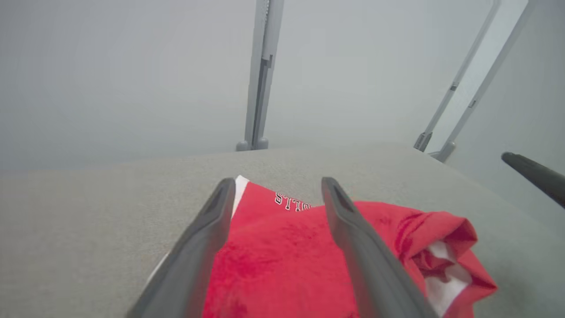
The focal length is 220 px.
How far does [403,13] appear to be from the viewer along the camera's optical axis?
0.718 meters

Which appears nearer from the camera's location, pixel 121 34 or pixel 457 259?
pixel 457 259

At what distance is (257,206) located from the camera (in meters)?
0.253

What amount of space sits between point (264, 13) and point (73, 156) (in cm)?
60.0

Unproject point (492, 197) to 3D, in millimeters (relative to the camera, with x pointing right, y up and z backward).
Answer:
(470, -64, -466)

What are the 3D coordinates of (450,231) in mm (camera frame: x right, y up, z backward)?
(148, -56, -188)

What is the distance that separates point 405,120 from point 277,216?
3.620ft

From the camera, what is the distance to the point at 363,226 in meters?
0.076

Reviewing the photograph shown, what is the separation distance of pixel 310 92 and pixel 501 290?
0.663 m

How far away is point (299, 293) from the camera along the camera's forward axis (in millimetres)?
159

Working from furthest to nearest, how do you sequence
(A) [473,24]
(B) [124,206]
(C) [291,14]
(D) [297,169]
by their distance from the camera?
(A) [473,24]
(C) [291,14]
(D) [297,169]
(B) [124,206]

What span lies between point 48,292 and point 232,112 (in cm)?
56.1

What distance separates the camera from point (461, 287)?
0.593 ft

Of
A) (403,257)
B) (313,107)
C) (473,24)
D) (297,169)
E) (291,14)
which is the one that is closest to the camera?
(403,257)

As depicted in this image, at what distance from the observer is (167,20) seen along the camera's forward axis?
46.2 cm

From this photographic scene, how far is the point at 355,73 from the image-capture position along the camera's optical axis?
0.776 metres

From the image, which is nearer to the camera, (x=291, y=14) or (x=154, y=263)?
(x=154, y=263)

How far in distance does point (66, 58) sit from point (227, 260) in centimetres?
55.7

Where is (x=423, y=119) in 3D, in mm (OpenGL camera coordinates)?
(735, 259, -1122)

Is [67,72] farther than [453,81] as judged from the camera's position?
No

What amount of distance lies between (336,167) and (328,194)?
0.336m

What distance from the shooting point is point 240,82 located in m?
0.612

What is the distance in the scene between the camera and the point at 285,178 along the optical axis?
35.6cm
